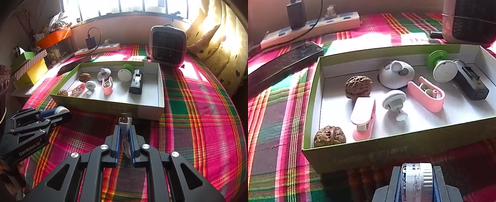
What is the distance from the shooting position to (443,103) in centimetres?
18.4

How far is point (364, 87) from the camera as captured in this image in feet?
0.644

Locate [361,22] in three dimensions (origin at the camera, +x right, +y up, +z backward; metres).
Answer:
(-0.037, 0.204, -0.447)

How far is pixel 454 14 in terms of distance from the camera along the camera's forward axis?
10.93 inches

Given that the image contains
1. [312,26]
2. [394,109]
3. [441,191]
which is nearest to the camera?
[441,191]

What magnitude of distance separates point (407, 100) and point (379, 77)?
0.051 m

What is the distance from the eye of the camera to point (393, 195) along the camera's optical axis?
0.274 ft

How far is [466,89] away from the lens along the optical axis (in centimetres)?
20.0

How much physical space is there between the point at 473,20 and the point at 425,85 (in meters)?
0.190

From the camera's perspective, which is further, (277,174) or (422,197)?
(277,174)

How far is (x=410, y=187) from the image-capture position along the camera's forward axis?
0.313 ft

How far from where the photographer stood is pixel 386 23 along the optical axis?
43.7cm

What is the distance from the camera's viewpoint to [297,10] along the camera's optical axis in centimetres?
37.7

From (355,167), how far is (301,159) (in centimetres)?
5.6

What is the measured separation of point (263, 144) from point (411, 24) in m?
0.404

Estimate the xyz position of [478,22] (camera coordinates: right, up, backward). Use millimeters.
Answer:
(184, 153, -273)

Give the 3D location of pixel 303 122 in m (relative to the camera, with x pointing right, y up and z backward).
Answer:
(-0.079, -0.021, -0.197)

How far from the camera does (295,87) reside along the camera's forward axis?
0.251m

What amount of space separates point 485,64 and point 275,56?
405mm

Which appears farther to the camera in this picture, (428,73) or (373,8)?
(373,8)

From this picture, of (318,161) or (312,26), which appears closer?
(318,161)

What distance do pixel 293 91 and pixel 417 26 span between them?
32.0cm

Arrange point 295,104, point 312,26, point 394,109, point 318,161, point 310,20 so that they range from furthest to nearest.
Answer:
point 310,20 > point 312,26 > point 295,104 > point 394,109 > point 318,161
